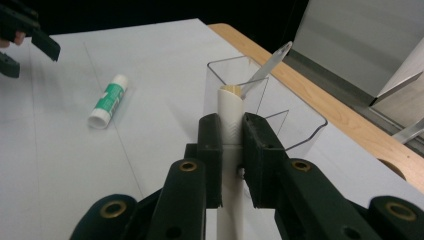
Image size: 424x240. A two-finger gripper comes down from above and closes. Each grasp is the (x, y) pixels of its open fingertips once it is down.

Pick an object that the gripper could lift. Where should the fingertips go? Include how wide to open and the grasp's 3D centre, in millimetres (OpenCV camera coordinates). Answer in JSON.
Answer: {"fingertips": [[94, 95], [139, 95]], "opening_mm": 66, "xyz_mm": [-146, -38, 336]}

